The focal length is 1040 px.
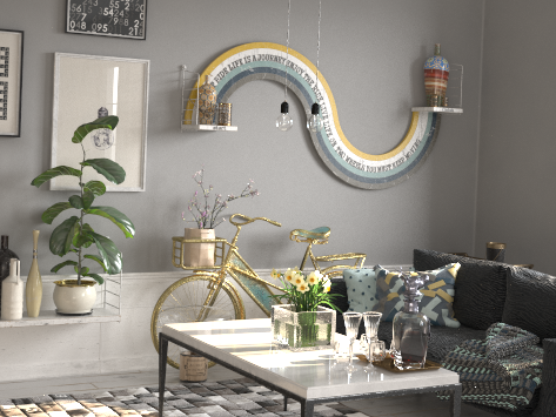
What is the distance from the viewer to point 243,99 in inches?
263

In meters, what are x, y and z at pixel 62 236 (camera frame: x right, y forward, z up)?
(-1.20, 5.92, -0.16)

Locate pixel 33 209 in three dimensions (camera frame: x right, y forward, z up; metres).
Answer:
(-1.41, 6.10, 0.00)

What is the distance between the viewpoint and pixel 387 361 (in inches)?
173

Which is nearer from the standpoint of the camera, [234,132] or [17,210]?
[17,210]

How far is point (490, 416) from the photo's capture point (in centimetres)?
557

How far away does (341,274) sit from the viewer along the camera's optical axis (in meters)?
6.88

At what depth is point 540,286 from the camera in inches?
215

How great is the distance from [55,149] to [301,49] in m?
1.77

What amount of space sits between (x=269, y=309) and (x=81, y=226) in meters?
1.35

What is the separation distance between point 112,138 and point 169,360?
1.38m

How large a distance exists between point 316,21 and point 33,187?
2.16 meters

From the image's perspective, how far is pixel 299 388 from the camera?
3942 millimetres

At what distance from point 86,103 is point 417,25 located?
248cm

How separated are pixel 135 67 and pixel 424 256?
2107 millimetres

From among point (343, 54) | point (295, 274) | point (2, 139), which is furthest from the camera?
point (343, 54)

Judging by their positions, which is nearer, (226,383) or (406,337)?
(406,337)

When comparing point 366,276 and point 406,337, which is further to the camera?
point 366,276

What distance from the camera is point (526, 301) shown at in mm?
5456

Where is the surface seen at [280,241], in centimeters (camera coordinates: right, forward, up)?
(2, 688, -22)

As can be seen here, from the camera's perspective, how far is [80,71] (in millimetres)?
6145

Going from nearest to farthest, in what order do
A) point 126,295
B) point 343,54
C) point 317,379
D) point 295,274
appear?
point 317,379 < point 295,274 < point 126,295 < point 343,54

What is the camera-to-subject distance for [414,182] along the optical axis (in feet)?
24.1
